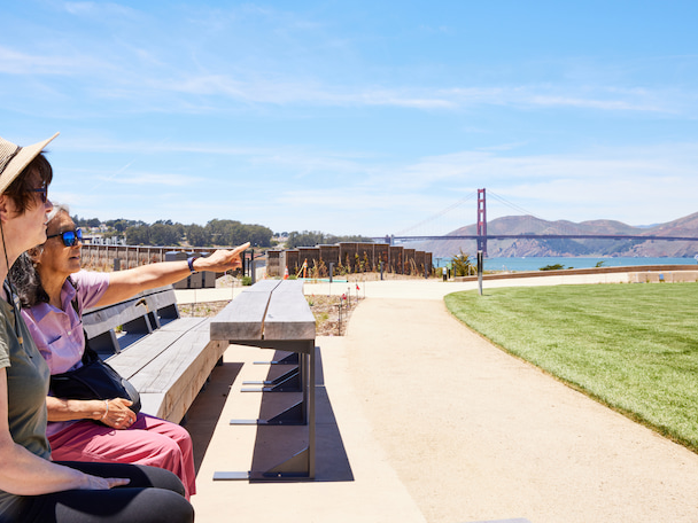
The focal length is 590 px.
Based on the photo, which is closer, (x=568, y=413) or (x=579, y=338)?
(x=568, y=413)

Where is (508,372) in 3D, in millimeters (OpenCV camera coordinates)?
(1634, 1140, 6067)

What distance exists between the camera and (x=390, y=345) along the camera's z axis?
733cm

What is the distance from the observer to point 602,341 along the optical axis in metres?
7.75

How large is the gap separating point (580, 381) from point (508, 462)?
223 centimetres

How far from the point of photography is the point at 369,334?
812 cm

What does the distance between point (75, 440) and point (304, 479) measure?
5.43ft

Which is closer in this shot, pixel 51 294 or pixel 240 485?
pixel 51 294

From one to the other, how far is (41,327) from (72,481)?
0.78 meters

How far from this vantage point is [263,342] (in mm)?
3382

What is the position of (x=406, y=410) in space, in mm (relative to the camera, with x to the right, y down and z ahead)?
(468, 1201, 4747)

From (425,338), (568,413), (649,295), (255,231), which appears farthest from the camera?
(255,231)

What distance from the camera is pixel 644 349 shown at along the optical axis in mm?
7184

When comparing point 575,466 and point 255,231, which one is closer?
point 575,466

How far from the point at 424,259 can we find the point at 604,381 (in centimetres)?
1910

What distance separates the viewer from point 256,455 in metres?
3.74

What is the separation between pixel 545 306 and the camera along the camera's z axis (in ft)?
38.5

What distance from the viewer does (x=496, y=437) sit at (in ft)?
13.5

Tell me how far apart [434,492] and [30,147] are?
2.66 metres

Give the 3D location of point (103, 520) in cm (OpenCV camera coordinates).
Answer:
(-60, 63, 142)

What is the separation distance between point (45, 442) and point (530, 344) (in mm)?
6621

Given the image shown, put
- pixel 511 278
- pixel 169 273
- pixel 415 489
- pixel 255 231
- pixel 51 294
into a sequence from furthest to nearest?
1. pixel 255 231
2. pixel 511 278
3. pixel 415 489
4. pixel 169 273
5. pixel 51 294

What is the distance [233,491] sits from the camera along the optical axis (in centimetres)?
320
